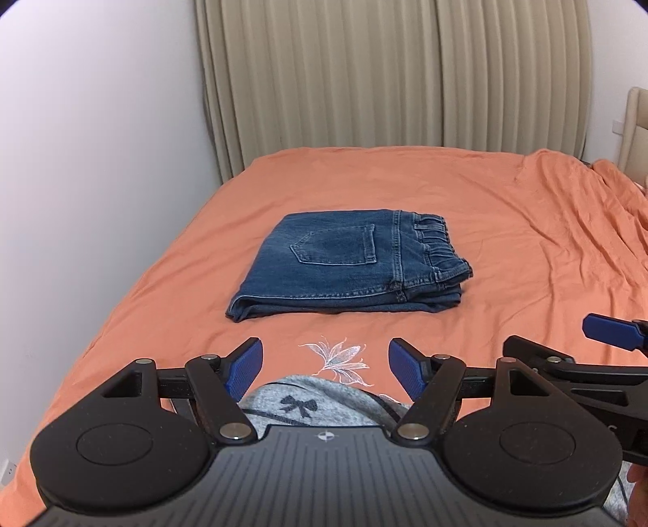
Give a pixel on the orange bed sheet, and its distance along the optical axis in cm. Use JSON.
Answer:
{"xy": [486, 203], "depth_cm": 72.8}

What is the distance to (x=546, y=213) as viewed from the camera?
66.6cm

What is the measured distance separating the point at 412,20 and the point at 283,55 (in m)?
0.74

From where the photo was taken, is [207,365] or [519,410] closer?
[519,410]

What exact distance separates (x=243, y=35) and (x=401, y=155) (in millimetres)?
1114

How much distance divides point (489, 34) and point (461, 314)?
1.64 meters

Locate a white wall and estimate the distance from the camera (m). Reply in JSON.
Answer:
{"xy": [101, 203], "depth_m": 0.794}

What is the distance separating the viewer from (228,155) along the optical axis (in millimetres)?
1586

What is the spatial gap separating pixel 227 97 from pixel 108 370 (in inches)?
60.60

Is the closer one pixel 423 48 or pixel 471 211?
pixel 471 211

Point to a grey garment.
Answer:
[308,399]

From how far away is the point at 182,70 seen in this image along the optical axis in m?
1.14

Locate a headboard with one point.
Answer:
(636, 130)

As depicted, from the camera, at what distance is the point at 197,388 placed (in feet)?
0.25

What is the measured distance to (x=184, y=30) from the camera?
106.8 cm

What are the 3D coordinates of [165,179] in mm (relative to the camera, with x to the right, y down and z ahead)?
(-680, -377, 1132)

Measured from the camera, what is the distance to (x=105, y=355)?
384 mm

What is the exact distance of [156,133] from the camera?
104.1cm

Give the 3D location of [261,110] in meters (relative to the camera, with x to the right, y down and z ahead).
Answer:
(-0.341, -0.864, 1.483)

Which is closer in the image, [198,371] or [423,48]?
[198,371]

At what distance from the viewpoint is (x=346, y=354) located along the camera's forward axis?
1.343ft
